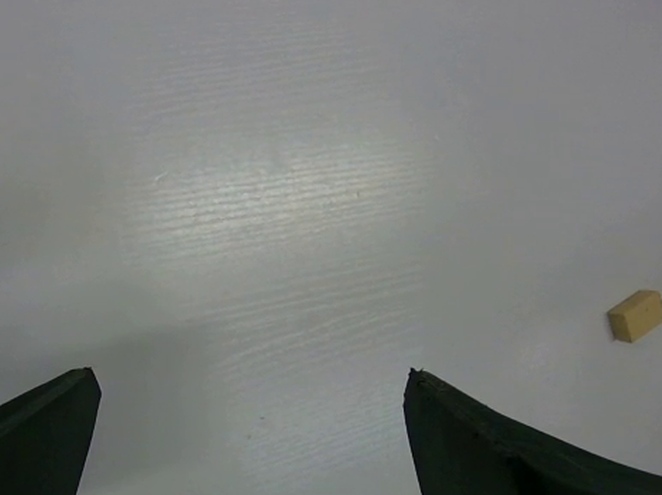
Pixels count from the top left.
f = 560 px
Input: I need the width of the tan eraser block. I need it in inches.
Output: 1 inch
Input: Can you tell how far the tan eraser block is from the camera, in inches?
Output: 14 inches
